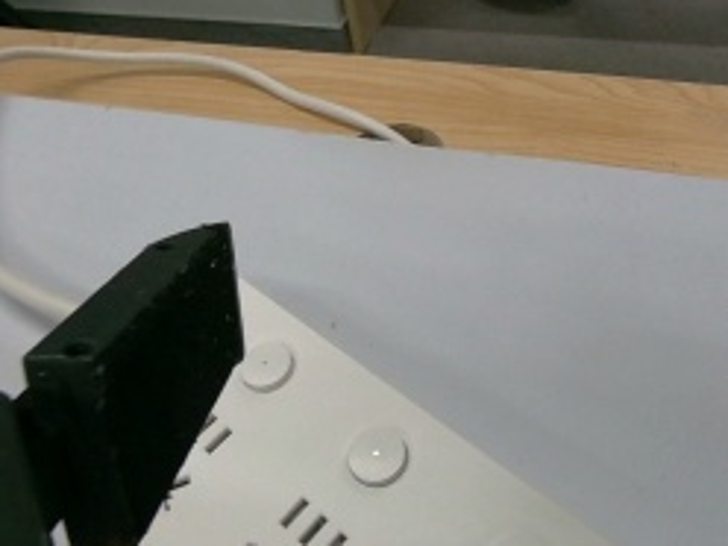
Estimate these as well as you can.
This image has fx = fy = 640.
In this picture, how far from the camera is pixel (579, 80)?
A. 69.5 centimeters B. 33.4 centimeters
B
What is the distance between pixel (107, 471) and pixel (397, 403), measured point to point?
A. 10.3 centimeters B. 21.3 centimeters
A
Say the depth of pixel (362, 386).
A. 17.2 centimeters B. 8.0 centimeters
A
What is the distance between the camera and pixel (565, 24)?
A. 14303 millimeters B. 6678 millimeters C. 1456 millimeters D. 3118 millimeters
C
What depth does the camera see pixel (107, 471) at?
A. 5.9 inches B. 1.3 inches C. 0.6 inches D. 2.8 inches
D
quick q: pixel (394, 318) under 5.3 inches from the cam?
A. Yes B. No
B
